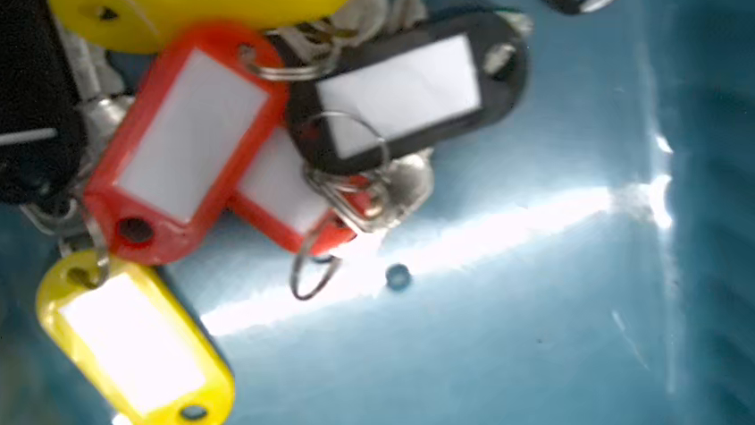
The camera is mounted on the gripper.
how far apart the small yellow-tagged key seen at (120, 325) and the red-tagged key seen at (203, 116)
Roughly 43 millimeters in a straight line.
What is the real-world size of the red-tagged key seen at (203, 116) at its longest?
Probably 46 millimeters.
